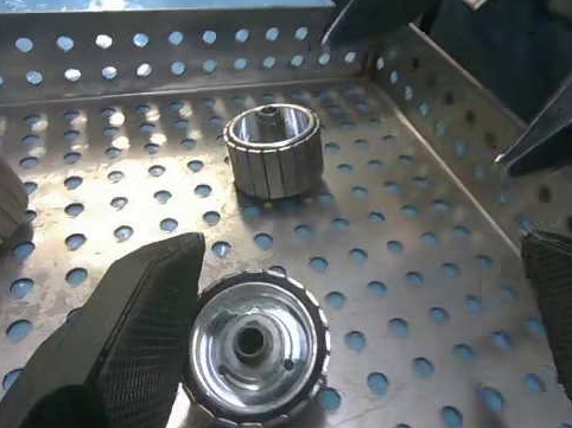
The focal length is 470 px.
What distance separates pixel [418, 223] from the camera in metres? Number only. 0.17
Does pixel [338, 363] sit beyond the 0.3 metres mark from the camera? No
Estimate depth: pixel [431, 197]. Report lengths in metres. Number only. 0.19
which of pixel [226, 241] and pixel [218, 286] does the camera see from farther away pixel [226, 241]
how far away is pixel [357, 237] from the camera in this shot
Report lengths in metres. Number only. 0.17
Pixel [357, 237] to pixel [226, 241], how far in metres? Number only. 0.05
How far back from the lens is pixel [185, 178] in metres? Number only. 0.18
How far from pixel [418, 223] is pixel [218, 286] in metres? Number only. 0.09
